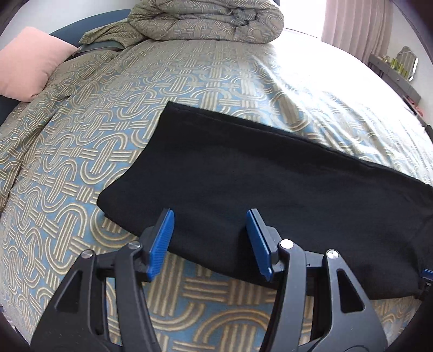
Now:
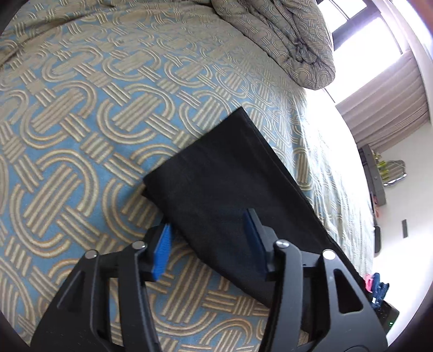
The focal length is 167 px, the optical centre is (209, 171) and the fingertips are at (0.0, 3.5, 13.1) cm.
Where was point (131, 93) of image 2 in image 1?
[97, 148]
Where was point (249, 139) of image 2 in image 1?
[190, 121]
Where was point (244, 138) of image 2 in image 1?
[183, 123]
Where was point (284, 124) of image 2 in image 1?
[249, 84]
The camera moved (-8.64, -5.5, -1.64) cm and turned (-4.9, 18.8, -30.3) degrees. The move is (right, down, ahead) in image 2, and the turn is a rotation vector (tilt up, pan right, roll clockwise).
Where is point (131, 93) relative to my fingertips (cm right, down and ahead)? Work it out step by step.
In image 1: (97, 148)
Lens distortion: too large to triangulate
Depth by eye ≈ 15.0 cm
Right of the camera ≈ -8.4 cm
Down from the camera ≈ -8.3 cm
Offset = (right, down, depth) − fingertips = (-8.4, -8.3, 15.0) − (0.0, 3.5, 13.1) = (-8.4, -11.8, 1.9) cm
If I closed now, would that point be between the fingertips? no
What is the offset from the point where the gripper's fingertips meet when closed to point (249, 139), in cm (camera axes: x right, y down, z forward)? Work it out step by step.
In image 1: (190, 121)
Lens distortion: small
With the camera's turn undone = (190, 121) rotated by (4.9, -18.8, 30.3) degrees = (168, 83)
Parallax in x = 168 − 249 = -81 px
Pixels from centre = 168 − 209 = -41 px
Depth = (focal length × move right − pixels from centre × move ahead) / parallax = (167 × (-8.64) − (-41) × (-1.64)) / (-81) = (-1442.88 − 67.24) / (-81) = -1510.12 / (-81) = 18.6 cm
Right of the camera ≈ 4.6 cm
Down from the camera ≈ -3.7 cm
Offset = (right, down, depth) − fingertips = (4.6, -3.7, 18.6) − (0.0, 3.5, 13.1) = (4.6, -7.2, 5.5) cm
If I closed now, would that point be between the fingertips? no
